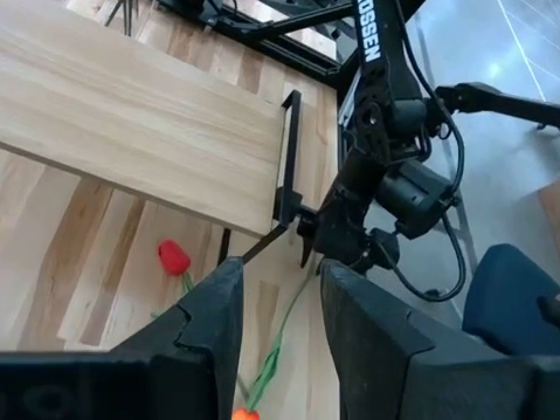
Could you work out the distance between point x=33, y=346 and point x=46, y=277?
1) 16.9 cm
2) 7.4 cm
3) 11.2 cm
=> 2
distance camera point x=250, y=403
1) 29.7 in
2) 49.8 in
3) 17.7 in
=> 3
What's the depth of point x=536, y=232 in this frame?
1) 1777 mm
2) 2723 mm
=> 2
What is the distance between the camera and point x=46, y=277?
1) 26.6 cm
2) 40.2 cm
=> 2
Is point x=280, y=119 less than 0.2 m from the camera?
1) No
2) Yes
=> 1
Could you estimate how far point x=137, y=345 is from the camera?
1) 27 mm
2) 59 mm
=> 2
